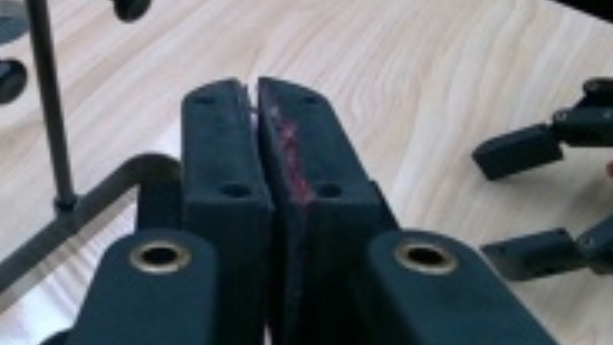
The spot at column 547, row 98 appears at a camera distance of 18.1 inches.
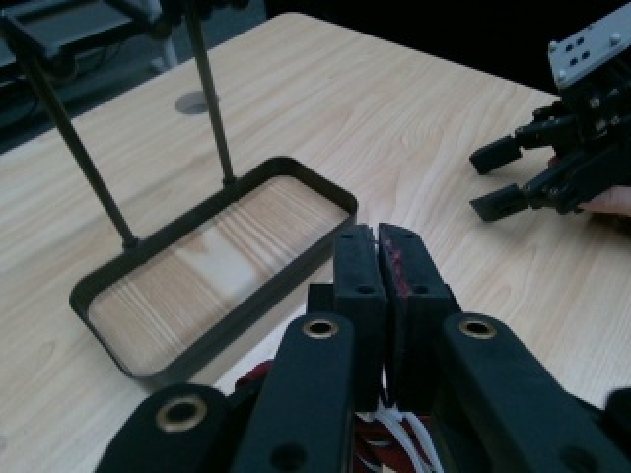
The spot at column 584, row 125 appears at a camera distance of 11.2 inches.
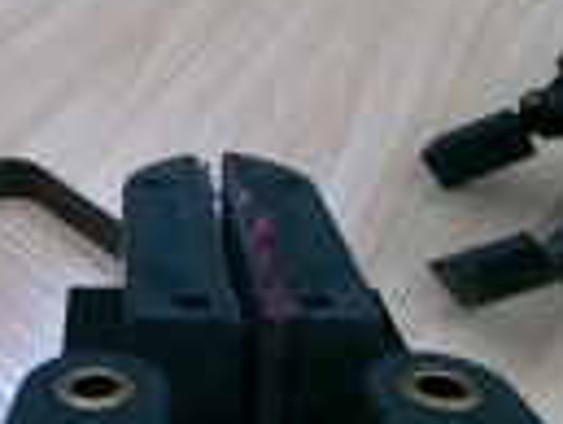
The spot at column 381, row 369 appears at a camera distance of 3.0 inches.
